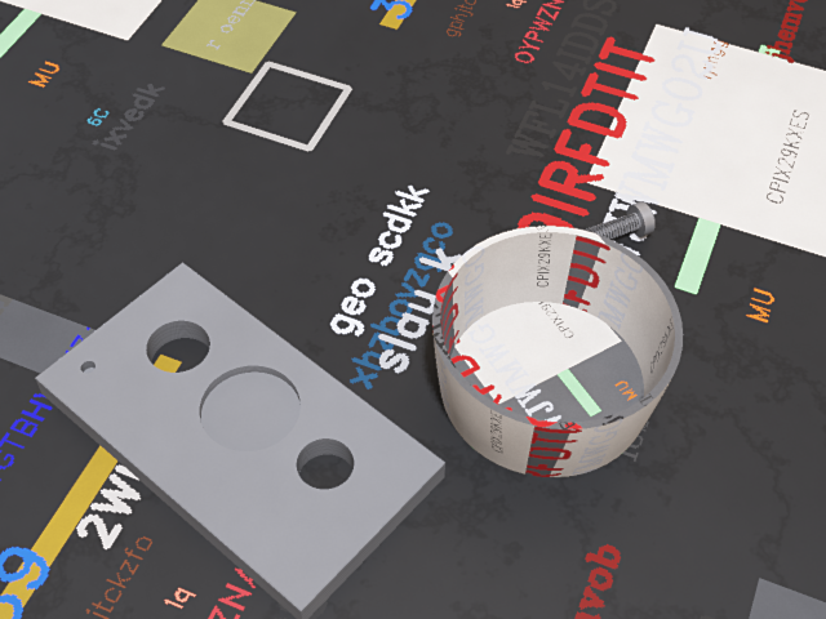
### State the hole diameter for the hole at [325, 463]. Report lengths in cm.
2 centimeters

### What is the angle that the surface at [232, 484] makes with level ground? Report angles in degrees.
0 degrees

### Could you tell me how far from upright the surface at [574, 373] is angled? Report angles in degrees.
90 degrees

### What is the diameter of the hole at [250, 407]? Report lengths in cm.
4 centimeters

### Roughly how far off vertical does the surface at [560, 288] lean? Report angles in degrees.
7 degrees

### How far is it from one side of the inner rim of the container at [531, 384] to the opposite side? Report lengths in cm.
9 centimeters

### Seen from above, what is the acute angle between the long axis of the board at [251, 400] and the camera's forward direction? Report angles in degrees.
51 degrees

